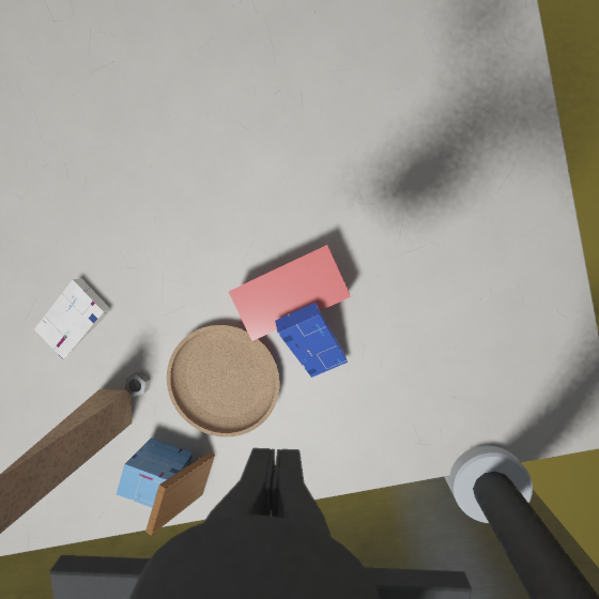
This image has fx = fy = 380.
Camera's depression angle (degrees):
81°
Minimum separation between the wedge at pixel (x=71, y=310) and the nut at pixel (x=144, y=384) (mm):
77 millimeters
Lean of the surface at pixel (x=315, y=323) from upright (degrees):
52°
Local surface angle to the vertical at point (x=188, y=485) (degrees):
18°
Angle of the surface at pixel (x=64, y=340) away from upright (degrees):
80°
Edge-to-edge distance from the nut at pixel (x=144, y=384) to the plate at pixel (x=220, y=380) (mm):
30 millimeters
